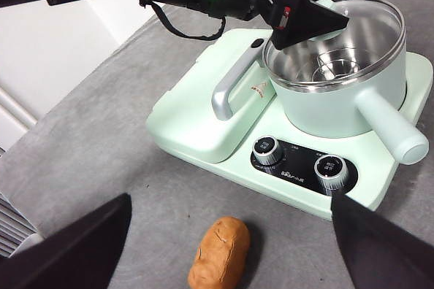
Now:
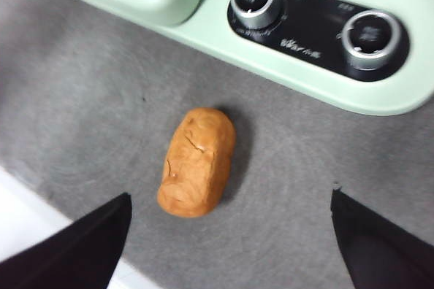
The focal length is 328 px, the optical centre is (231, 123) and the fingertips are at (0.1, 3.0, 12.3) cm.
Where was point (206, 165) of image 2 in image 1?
[225, 251]
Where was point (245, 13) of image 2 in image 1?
[259, 154]
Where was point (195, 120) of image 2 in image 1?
[222, 222]
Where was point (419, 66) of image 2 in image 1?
[363, 186]
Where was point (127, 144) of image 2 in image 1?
[171, 249]
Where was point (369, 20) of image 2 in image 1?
[328, 159]
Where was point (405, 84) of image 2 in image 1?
[358, 195]
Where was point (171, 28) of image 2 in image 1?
[215, 164]
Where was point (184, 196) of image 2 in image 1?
[207, 274]
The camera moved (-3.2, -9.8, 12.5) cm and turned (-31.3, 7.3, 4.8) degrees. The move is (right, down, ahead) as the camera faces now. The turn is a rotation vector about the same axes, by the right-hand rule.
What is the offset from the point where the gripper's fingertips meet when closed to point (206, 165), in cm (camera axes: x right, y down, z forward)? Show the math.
In image 1: (225, 251)
Lens distortion: small
Corrected for the turn = (225, 251) rotated by (31.3, -7.3, -4.8) degrees = (186, 67)
Parallax in y = 67 - 165 = -98 px
Pixels from centre = 67 - 123 = -56 px
Depth = (focal length × move down - pixels from centre × move ahead) / parallax = (328 × (-9.8) - (-56) × 12.5) / (-98) = (-3214.4 - (-700)) / (-98) = -2514.4 / (-98) = 25.7 cm
Right of the camera = (x - centre x) × depth / focal length = (206 - 231) × 25.7 / 328 = -2.0 cm
Down from the camera = (y - centre y) × depth / focal length = (165 - 123) × 25.7 / 328 = 3.3 cm
Offset = (right, down, depth) - fingertips = (-2.0, 3.3, 25.7) - (0.1, 3.0, 12.3) = (-2.1, 0.3, 13.4) cm
Between the fingers? no
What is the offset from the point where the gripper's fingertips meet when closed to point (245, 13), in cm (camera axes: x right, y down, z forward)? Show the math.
In image 1: (259, 154)
Lens distortion: small
Corrected for the turn = (259, 154) rotated by (31.3, -7.3, -4.8) degrees = (211, -37)
Parallax in y = -37 - 13 = -50 px
Pixels from centre = -37 - 123 = -160 px
Depth = (focal length × move down - pixels from centre × move ahead) / parallax = (328 × (-9.8) - (-160) × 12.5) / (-50) = (-3214.4 - (-2000)) / (-50) = -1214.4 / (-50) = 24.3 cm
Right of the camera = (x - centre x) × depth / focal length = (245 - 231) × 24.3 / 328 = 1.0 cm
Down from the camera = (y - centre y) × depth / focal length = (13 - 123) × 24.3 / 328 = -8.1 cm
Offset = (right, down, depth) - fingertips = (1.0, -8.1, 24.3) - (0.1, 3.0, 12.3) = (0.9, -11.1, 12.0) cm
Between the fingers? no
